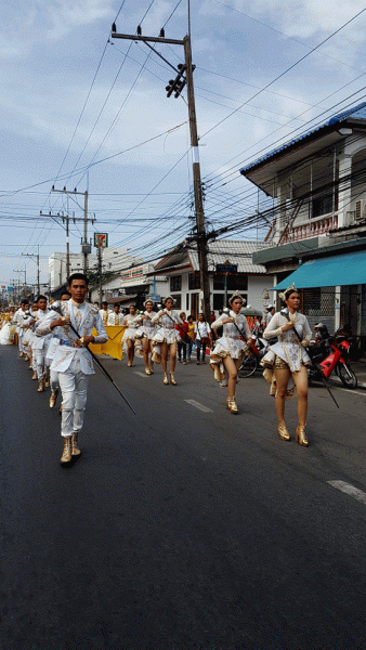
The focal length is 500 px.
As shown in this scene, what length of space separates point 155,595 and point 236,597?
434 mm

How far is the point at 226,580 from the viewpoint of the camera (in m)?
2.84

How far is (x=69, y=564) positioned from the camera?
3008 millimetres

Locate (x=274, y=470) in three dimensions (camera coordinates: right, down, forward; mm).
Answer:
(876, 1394, 4797)

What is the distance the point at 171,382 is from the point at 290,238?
381 inches

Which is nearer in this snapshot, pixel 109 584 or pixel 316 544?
pixel 109 584

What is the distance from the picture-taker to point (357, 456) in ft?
17.6

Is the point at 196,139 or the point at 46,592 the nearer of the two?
the point at 46,592

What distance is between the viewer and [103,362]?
15883 millimetres

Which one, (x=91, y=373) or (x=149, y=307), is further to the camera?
(x=149, y=307)

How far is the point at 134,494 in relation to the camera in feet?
13.6

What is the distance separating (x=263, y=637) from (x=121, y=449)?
3.34 metres

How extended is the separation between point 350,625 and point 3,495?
2.86 meters

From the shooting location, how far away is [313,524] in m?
3.60

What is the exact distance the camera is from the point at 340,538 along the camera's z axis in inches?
133

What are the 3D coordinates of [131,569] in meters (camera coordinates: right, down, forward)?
(-0.30, 1.44, 2.96)

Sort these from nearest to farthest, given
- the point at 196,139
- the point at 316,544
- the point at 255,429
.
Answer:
the point at 316,544
the point at 255,429
the point at 196,139

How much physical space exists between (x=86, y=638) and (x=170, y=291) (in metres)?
33.8

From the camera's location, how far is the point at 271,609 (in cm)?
256

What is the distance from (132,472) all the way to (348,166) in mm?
13184

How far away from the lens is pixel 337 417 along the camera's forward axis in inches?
295

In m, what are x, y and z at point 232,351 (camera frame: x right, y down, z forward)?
(0.78, 0.42, 7.91)

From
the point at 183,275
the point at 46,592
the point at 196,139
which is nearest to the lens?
the point at 46,592
